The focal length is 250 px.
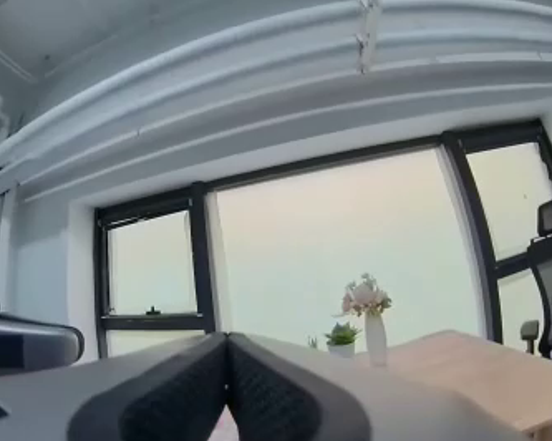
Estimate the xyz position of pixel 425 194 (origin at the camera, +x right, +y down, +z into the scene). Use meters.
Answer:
(0.960, -0.157, 1.536)

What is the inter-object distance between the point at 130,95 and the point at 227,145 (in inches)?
23.43

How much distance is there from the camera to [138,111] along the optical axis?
3.572ft

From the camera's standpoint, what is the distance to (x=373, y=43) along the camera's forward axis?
0.969 m

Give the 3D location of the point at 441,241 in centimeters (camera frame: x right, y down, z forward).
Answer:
(103.3, 13.1, 146.7)

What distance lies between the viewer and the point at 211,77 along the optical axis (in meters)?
1.059

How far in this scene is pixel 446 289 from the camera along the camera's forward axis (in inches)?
55.29

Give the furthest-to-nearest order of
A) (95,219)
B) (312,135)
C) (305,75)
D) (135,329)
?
1. (95,219)
2. (135,329)
3. (312,135)
4. (305,75)

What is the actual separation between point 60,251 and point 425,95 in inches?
101.95

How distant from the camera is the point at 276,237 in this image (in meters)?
1.594

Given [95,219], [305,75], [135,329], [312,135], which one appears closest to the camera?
[305,75]

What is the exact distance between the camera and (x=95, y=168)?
1473 millimetres

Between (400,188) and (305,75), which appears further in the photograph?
(400,188)

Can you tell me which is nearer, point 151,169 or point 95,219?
point 151,169

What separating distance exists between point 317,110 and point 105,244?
1.800 metres

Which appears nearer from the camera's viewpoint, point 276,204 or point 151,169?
point 151,169

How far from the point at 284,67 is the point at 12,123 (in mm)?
2600

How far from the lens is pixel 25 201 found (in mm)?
1540

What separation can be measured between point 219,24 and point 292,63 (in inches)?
36.32

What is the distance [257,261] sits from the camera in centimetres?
157.9

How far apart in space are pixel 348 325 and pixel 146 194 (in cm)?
155.4

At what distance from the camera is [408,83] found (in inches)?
51.75

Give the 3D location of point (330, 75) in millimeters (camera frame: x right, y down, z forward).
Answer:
(293, -718, 1158)
